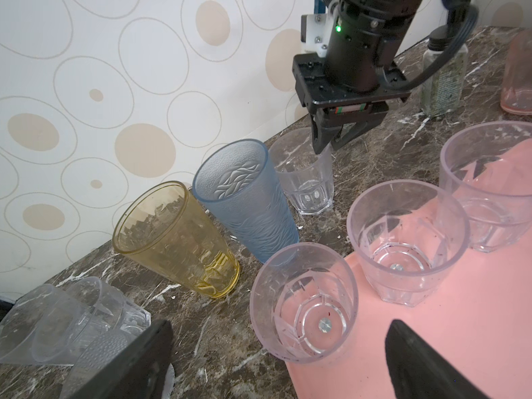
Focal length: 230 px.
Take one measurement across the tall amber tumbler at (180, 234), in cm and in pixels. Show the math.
Physical span ≈ 14.5 cm
Endpoints: (129, 207), (239, 265)
Span in pixels = √((239 - 129)² + (265 - 207)²) = 124 px
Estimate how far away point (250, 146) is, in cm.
24.7
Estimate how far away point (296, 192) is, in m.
0.303
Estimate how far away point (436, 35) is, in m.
0.304
